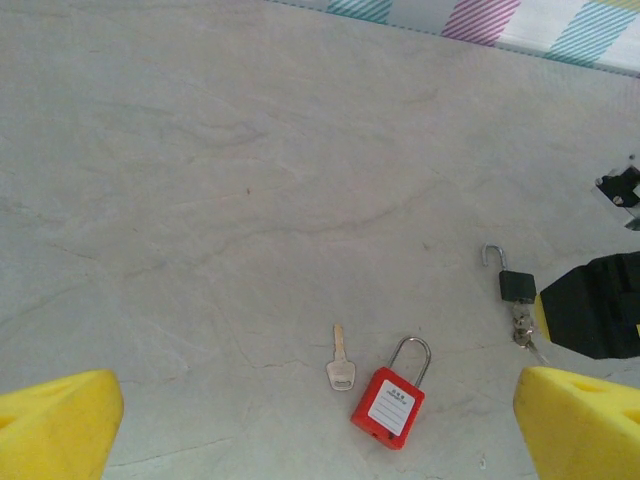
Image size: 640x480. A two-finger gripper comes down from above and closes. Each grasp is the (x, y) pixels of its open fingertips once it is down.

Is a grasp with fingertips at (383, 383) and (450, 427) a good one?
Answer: No

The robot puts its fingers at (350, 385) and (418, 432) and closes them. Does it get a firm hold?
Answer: Yes

